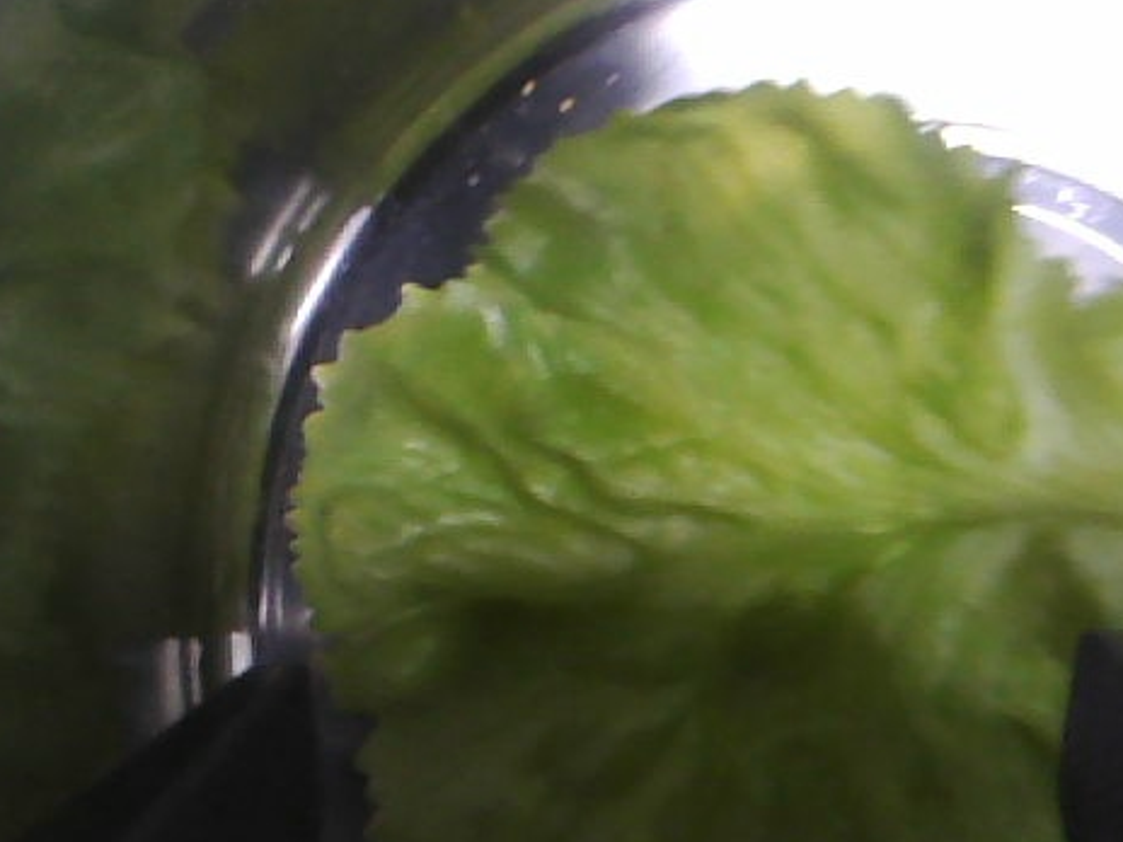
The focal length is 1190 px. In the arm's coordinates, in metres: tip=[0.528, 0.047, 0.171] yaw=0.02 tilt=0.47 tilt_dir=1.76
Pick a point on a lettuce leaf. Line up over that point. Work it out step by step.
Lettuce leaf: at (736, 598)
Where the gripper would land: (689, 718)
Error right in the image ≈ 0.005 m
Error up in the image ≈ 0.013 m
Image right, in the arm's axes = (cos(yaw), sin(yaw)) = (cos(0.02), sin(0.02)) = (1.000, 0.020)
Image up, in the arm's axes = (-sin(yaw), cos(yaw)) = (-0.020, 1.000)
Move = error right · image right + error up · image up = 0.005 · (1.000, 0.020) + 0.013 · (-0.020, 1.000) = (0.005, 0.013) m
New position = tip + move = (0.528, 0.047) + (0.005, 0.013) = (0.533, 0.060) m
Length of the move = √(0.005² + 0.013²) = 0.014 m
Lined up before moving (within 0.02 m)? 0.014 < 0.02, so yes
